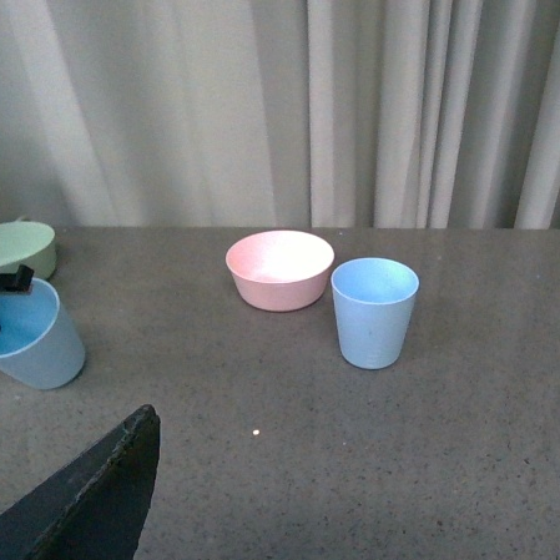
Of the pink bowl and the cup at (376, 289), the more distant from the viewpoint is the pink bowl.
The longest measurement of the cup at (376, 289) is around 4 inches.
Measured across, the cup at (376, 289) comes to 3 inches.
